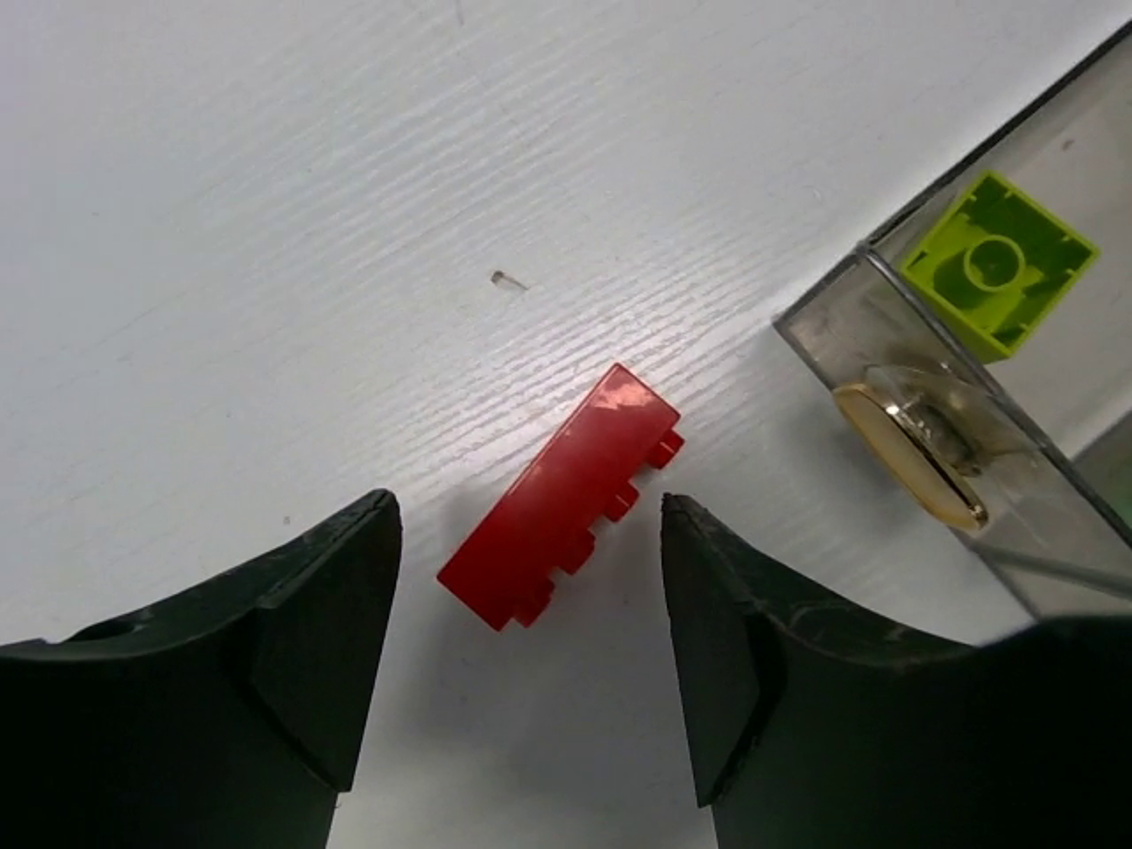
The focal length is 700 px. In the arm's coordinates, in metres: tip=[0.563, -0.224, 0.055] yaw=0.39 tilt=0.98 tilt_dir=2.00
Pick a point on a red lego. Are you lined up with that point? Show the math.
Red lego: pixel (533, 535)
Going straight down, the gripper lands at: (529, 509)
Offset right in the picture ~ 0.001 m
Offset up in the picture ~ -0.006 m
Picture right, in the arm's axes = (cos(yaw), sin(yaw)) = (cos(0.39), sin(0.39)) = (0.925, 0.380)
Picture up, in the arm's axes = (-sin(yaw), cos(yaw)) = (-0.380, 0.925)
Move = offset right * picture right + offset up * picture up = 0.001 * (0.925, 0.380) + (-0.006) * (-0.380, 0.925) = (0.003, -0.005) m
Target = tip + move = (0.563, -0.224) + (0.003, -0.005) = (0.566, -0.229) m
Length of the move = sqrt(0.003**2 + (-0.005)**2) = 0.006 m
Lined up (within 0.02 m)? 0.006 < 0.02, so yes
